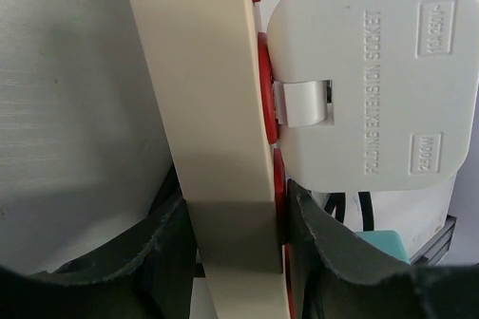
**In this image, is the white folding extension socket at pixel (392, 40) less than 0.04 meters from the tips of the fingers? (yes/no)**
no

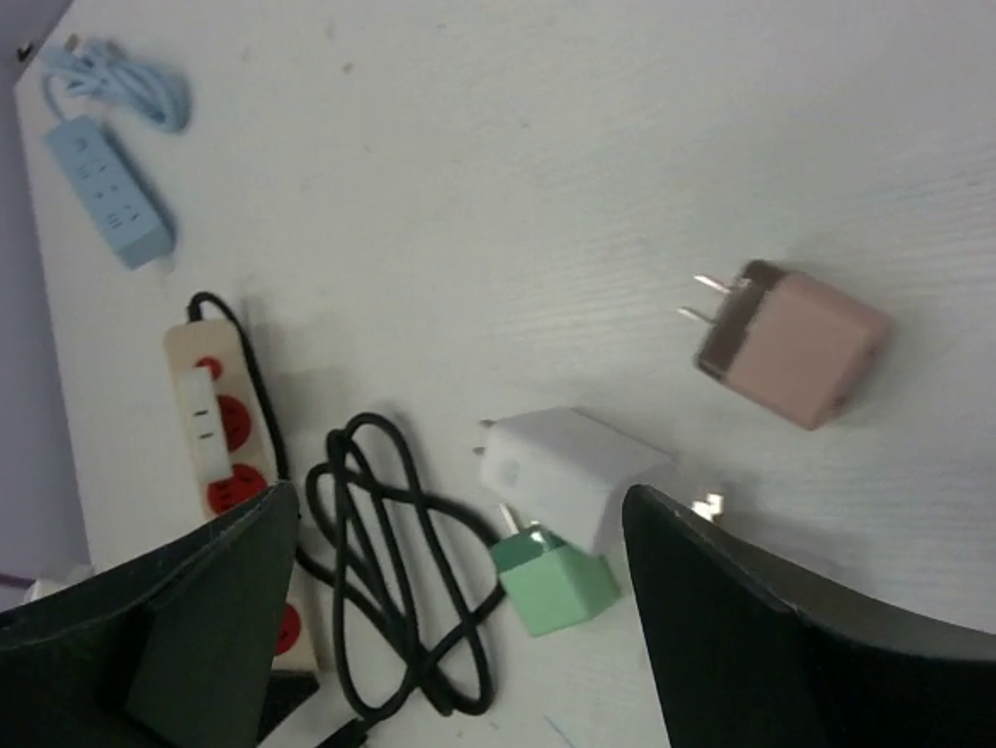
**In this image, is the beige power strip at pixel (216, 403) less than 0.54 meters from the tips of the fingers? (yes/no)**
yes

